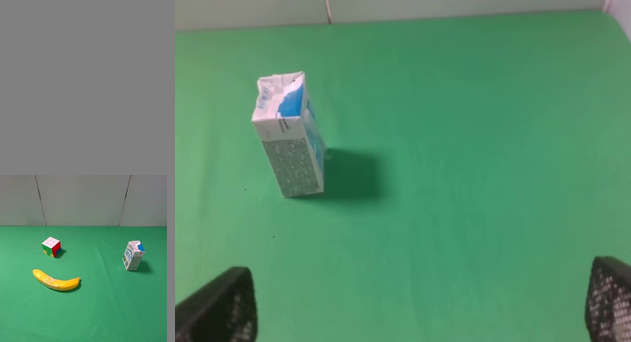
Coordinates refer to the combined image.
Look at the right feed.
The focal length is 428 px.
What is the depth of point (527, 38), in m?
0.616
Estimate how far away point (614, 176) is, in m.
0.443
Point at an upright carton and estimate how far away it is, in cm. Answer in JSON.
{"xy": [290, 139], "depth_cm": 37.9}
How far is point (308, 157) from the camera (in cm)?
40.1
